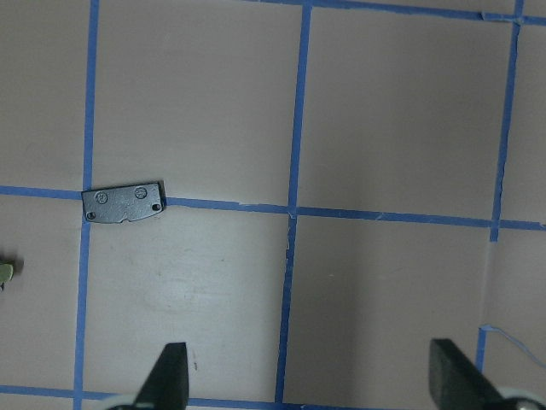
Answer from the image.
**How far does the point at (195, 185) lie from the point of view of this shot? I need it in centimeters. Answer in JSON.**
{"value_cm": 46.3}

**How far does the point at (148, 185) lie from the point of view of this shot? I need it in centimeters. Answer in JSON.**
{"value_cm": 45.3}

**How far does the point at (419, 185) lie from the point of view of this shot? I need it in centimeters. Answer in JSON.**
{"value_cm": 46.8}

**How far does the point at (265, 180) lie from the point of view of this shot? I need it in centimeters. Answer in JSON.**
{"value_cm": 46.4}

**How far does the point at (26, 250) lie from the point of view of this shot? I need it in centimeters. Answer in JSON.**
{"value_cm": 46.3}

**How far does the point at (95, 351) lie from the point of view of this shot? I need it in centimeters. Answer in JSON.**
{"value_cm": 47.3}

**dist the point at (195, 185) to the point at (95, 351)? I need it in centimeters. Answer in JSON.**
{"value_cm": 23.3}

